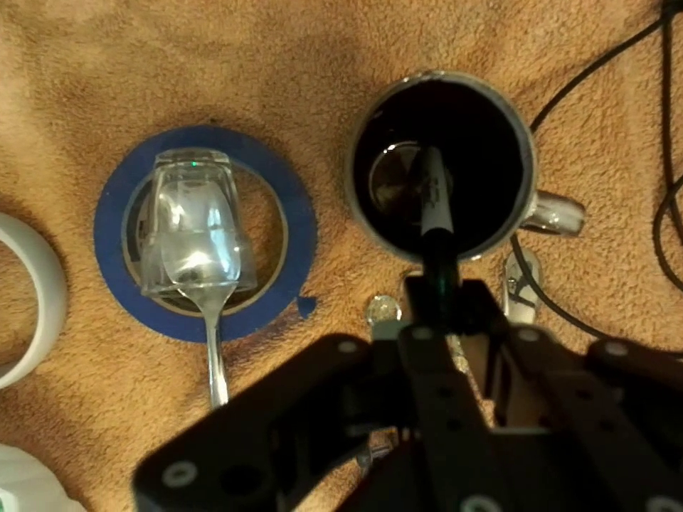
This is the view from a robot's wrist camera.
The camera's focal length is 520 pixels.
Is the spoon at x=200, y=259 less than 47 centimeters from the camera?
Yes.

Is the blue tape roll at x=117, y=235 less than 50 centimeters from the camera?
Yes.

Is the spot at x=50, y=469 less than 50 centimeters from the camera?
Yes.

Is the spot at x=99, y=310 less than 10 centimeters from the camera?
No.

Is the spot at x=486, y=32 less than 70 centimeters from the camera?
Yes.

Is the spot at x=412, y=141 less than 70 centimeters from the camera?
Yes.

